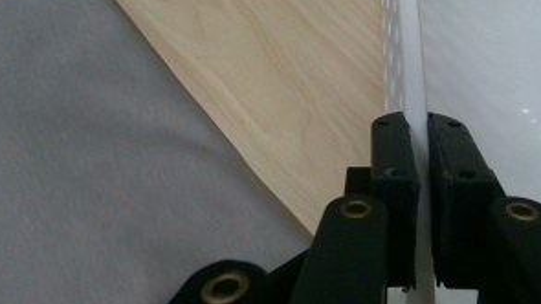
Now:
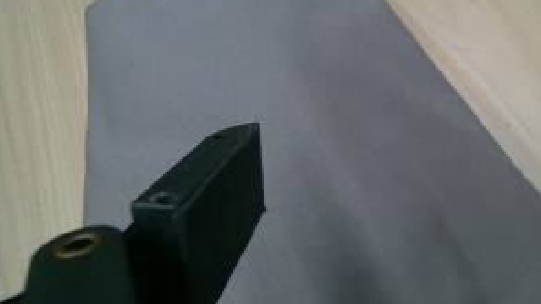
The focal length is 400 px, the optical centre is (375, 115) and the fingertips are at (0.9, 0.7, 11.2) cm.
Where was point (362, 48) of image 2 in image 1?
[86, 78]
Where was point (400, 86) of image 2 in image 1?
[124, 109]
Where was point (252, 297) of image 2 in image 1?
out of view
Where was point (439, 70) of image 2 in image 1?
[178, 82]
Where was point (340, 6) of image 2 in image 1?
[68, 38]
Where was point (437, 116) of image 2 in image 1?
[162, 129]
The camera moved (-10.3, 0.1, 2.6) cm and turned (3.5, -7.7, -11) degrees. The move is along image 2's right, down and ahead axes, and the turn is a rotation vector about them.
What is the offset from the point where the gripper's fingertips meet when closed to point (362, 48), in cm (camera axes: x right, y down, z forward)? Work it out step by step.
Match in image 1: (86, 78)
Lens distortion: small
Corrected for the turn = (86, 78) rotated by (-3.5, 7.7, 11) degrees = (171, 60)
Parallax in x = 171 − 362 = -191 px
Pixels from centre = 171 − 375 = -204 px
Depth = (focal length × move right − pixels from centre × move ahead) ÷ parallax = (400 × (-10.3) − (-204) × 2.6) ÷ (-191) = (-4120 − (-530.4)) ÷ (-191) = -3589.6 ÷ (-191) = 18.8 cm
Right of the camera = (x − centre x) × depth ÷ focal length = (362 − 375) × 18.8 ÷ 400 = -0.6 cm
Down from the camera = (y − centre y) × depth ÷ focal length = (48 − 115) × 18.8 ÷ 400 = -3.1 cm
Offset = (right, down, depth) − fingertips = (-0.6, -3.1, 18.8) − (0.9, 0.7, 11.2) = (-1.5, -3.8, 7.6) cm
Between the fingers? no
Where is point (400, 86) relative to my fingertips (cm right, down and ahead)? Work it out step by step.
Match in image 1: (124, 109)
Lens distortion: small
Corrected for the turn = (124, 109) rotated by (-3.5, 7.7, 11) degrees = (197, 93)
Parallax in x = 197 − 400 = -203 px
Pixels from centre = 197 − 375 = -178 px
Depth = (focal length × move right − pixels from centre × move ahead) ÷ parallax = (400 × (-10.3) − (-178) × 2.6) ÷ (-203) = (-4120 − (-462.8)) ÷ (-203) = -3657.2 ÷ (-203) = 18.0 cm
Right of the camera = (x − centre x) × depth ÷ focal length = (400 − 375) × 18.0 ÷ 400 = 1.1 cm
Down from the camera = (y − centre y) × depth ÷ focal length = (86 − 115) × 18.0 ÷ 400 = -1.3 cm
Offset = (right, down, depth) − fingertips = (1.1, -1.3, 18.0) − (0.9, 0.7, 11.2) = (0.2, -2.0, 6.8) cm
Between the fingers? no
